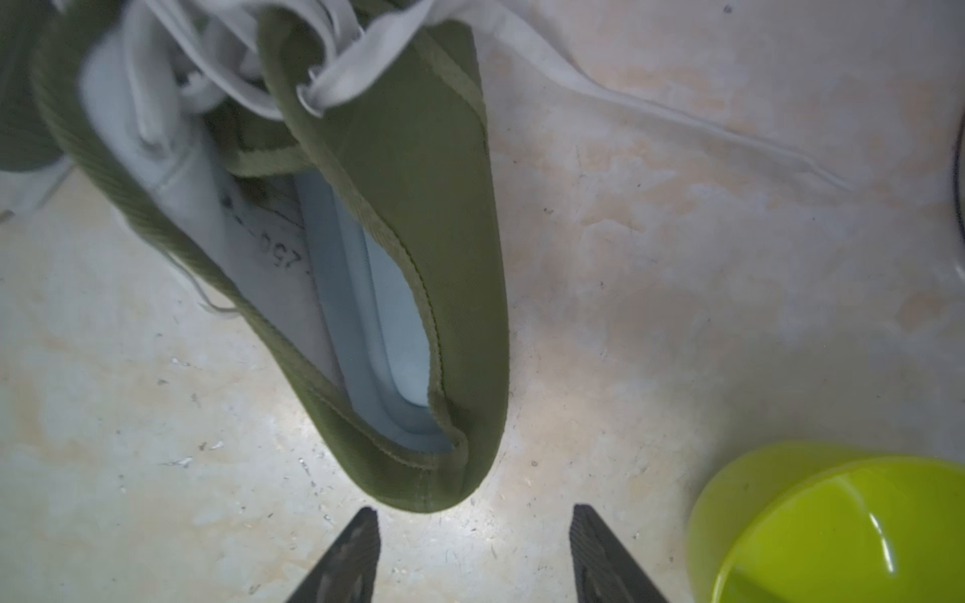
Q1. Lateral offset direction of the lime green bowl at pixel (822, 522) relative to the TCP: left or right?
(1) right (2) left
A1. (1) right

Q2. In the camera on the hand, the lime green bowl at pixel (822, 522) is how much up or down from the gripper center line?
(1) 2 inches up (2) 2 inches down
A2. (2) 2 inches down

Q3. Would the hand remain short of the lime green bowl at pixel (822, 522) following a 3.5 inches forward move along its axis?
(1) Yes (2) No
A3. (2) No

